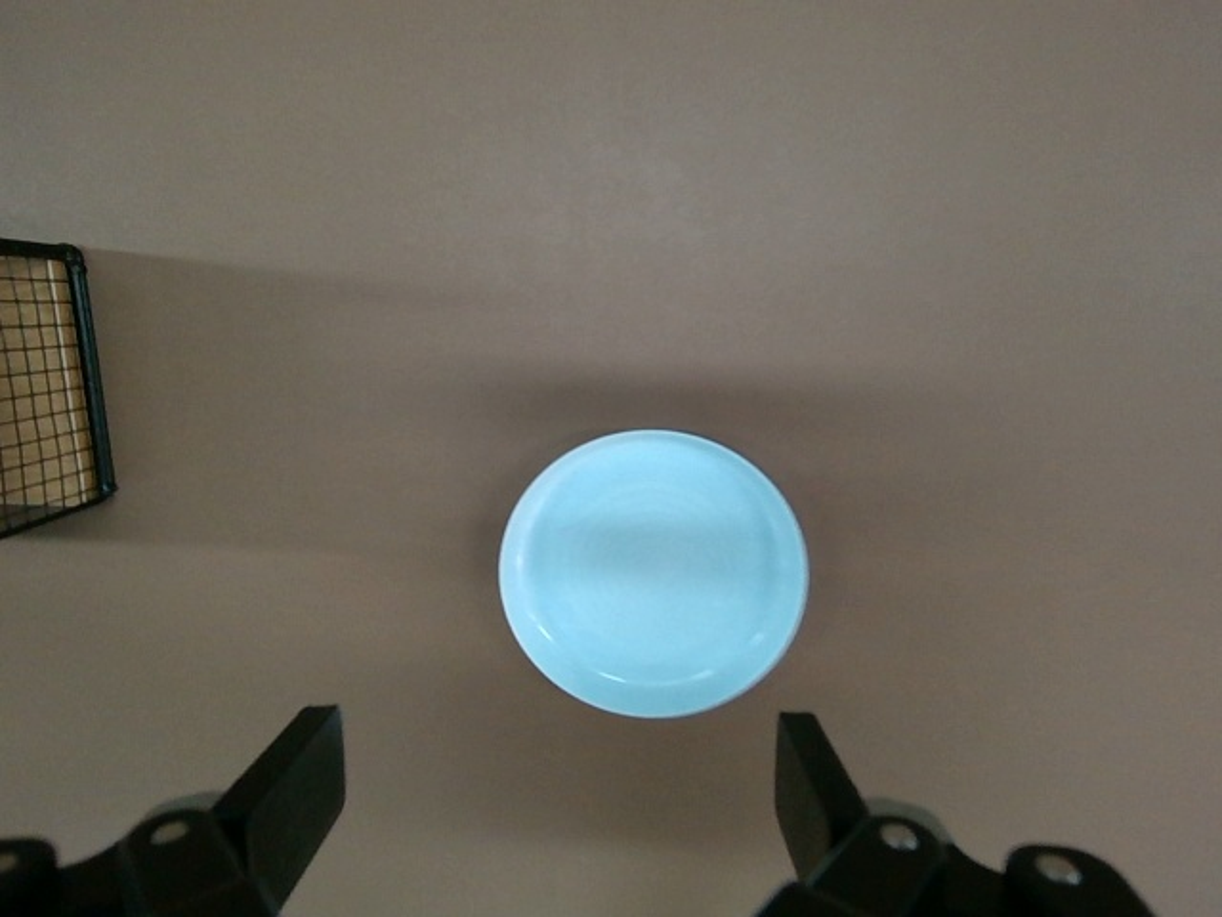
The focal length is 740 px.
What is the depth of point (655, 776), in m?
0.50
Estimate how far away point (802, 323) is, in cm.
42.6
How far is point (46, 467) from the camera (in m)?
0.45
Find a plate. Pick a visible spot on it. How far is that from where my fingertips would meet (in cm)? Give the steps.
Where the fingertips would meet: at (567, 730), depth ≈ 16.4 cm
Plate: at (655, 574), depth ≈ 46.4 cm
Forward = object depth - fingertip depth = 46.4 - 16.4 = 30.0 cm
Right of the fingertips ≈ 3.6 cm
Down from the fingertips ≈ 1.1 cm
Distance = √(forward² + right² + down²) = √(30.0² + 3.6² + 1.1²) = 30.2 cm
